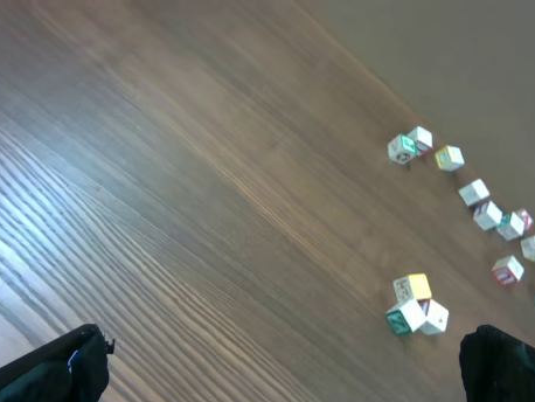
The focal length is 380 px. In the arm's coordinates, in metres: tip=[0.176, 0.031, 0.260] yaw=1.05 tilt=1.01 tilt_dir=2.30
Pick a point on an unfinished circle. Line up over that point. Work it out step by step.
Unfinished circle: pixel (414, 305)
Going straight down, the gripper lands at: (139, 387)
Offset right in the image ≈ 0.287 m
Offset up in the image ≈ 0.096 m
Image right, in the arm's axes = (cos(yaw), sin(yaw)) = (cos(1.05), sin(1.05)) = (0.498, 0.867)
Image up, in the arm's axes = (-sin(yaw), cos(yaw)) = (-0.867, 0.498)
Move = offset right × image right + offset up × image up = 0.287 × (0.498, 0.867) + 0.096 × (-0.867, 0.498) = (0.060, 0.297) m
New position = tip + move = (0.176, 0.031) + (0.060, 0.297) = (0.236, 0.328) m
Distance to move = √(0.060² + 0.297²) = 0.303 m
Lined up before moving (within 0.02 m)? 0.303 ≥ 0.02, so no
